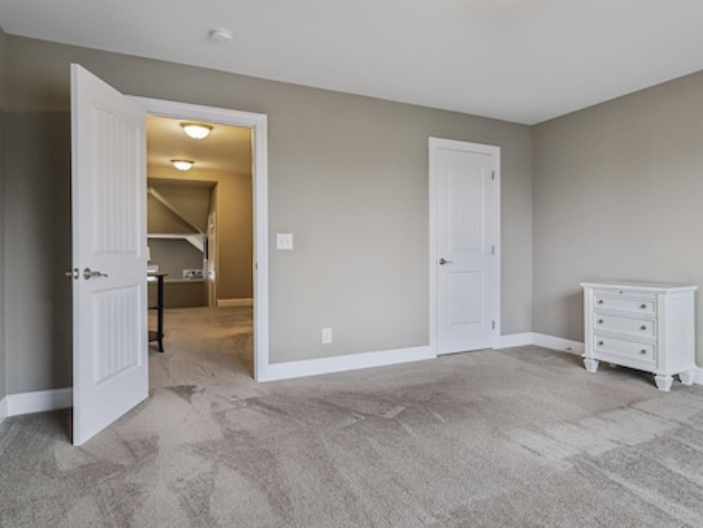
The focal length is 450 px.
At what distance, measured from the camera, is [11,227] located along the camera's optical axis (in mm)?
2993

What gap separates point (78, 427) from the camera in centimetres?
252

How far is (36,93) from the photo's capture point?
9.88 ft

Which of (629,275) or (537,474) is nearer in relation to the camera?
(537,474)

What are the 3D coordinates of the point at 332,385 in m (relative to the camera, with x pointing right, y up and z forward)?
(-0.12, -0.91, 3.45)

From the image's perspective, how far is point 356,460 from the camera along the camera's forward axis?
88.1 inches

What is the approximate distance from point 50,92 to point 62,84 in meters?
0.09

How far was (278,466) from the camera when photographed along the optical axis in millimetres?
2208

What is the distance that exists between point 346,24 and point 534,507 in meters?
2.69

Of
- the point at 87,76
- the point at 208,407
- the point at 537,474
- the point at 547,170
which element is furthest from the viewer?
the point at 547,170

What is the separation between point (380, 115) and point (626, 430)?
9.97 ft

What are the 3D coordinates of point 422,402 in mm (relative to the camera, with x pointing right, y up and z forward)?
(490, -926, 3014)

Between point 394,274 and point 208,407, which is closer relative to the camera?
point 208,407

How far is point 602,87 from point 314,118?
244cm

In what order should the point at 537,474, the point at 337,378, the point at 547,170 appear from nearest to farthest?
the point at 537,474 → the point at 337,378 → the point at 547,170

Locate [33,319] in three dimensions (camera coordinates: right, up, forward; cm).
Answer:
(-200, -34, 307)

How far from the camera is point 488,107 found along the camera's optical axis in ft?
13.7

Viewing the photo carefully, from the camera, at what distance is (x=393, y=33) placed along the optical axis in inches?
108

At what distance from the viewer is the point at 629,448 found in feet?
7.36

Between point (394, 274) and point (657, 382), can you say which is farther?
point (394, 274)

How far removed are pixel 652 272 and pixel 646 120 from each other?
1288mm

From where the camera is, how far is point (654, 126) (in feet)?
11.4

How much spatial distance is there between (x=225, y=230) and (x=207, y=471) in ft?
23.5
